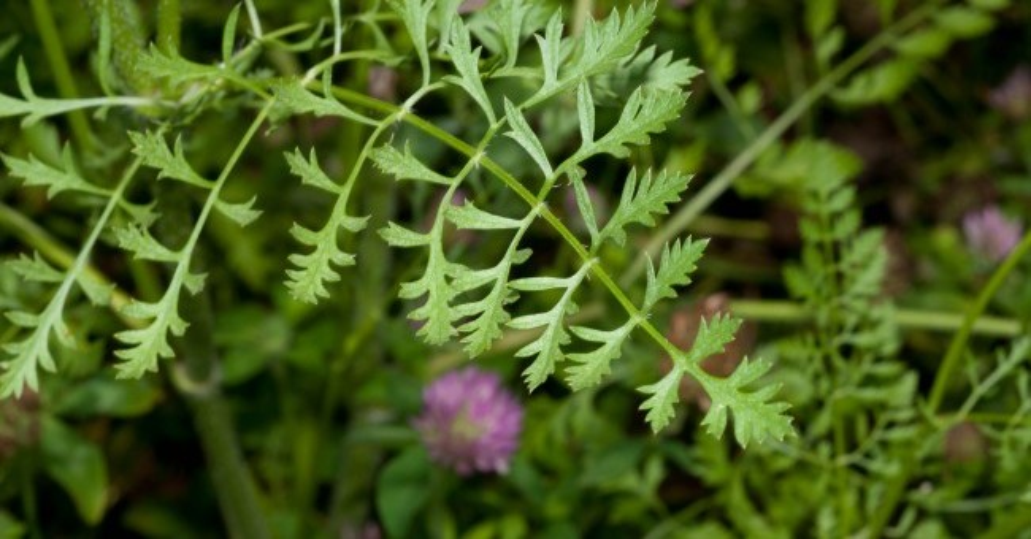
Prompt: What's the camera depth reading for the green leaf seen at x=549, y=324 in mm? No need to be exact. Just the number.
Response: 394

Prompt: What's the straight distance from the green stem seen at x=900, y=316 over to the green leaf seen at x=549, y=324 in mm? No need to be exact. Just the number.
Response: 225

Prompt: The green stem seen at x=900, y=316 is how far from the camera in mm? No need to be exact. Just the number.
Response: 595

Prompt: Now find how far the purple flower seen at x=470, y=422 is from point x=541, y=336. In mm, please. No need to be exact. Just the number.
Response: 156

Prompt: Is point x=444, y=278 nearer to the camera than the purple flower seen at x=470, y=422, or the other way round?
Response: point x=444, y=278

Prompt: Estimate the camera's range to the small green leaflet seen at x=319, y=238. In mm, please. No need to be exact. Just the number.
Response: 397

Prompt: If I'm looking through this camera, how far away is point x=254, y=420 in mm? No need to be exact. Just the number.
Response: 596

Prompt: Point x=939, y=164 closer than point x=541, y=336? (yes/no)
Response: no

